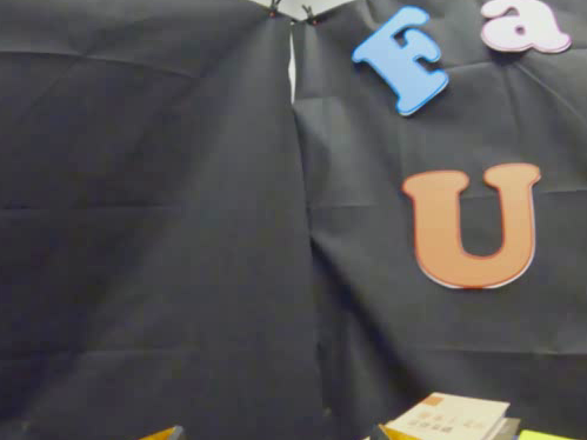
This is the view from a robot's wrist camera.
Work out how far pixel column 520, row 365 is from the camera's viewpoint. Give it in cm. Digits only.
68.5

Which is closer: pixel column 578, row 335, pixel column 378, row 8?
pixel column 578, row 335

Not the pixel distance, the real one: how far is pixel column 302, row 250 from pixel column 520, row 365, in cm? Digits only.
65.4

